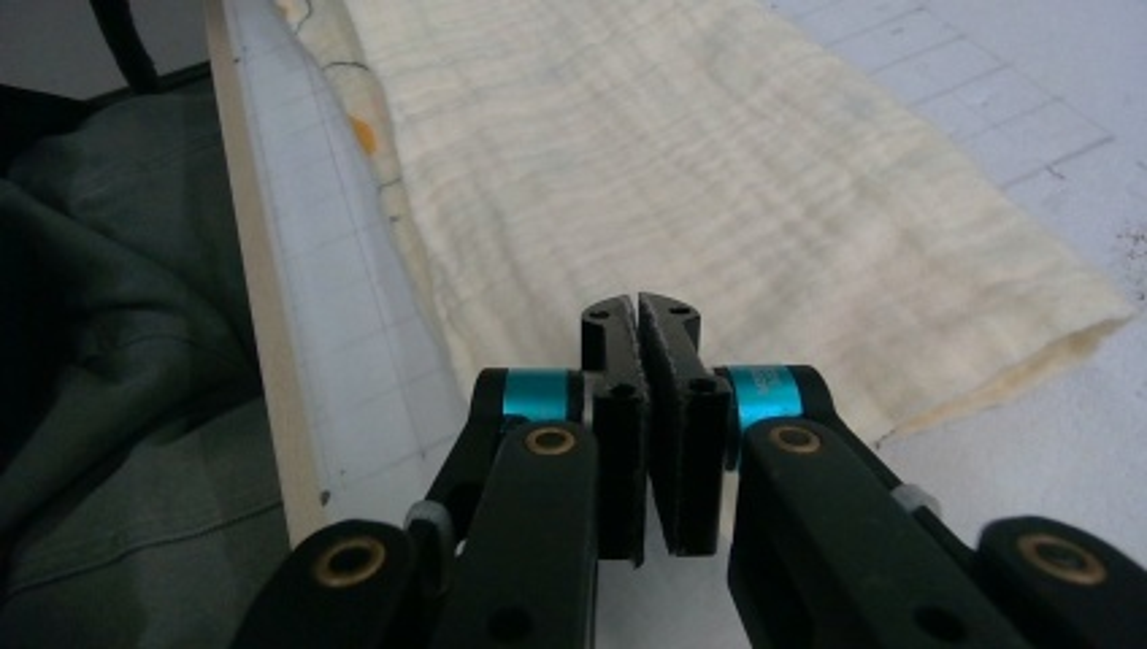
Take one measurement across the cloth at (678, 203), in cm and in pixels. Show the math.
Actual size: about 19.4 cm
Opposite edges: (402, 167), (1075, 256)
Size in the image = sqrt((1075 - 402)^2 + (256 - 167)^2) = 679 px
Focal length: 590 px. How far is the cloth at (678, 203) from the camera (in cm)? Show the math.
Distance = focal length * actual size / size in the image = 590 * 19.4 / 679 = 16.9 cm
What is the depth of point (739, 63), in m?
0.203
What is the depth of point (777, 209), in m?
0.168
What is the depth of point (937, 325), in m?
0.143
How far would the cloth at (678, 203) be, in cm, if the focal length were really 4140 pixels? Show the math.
Distance = focal length * actual size / size in the image = 4140 * 19.4 / 679 = 118.3 cm
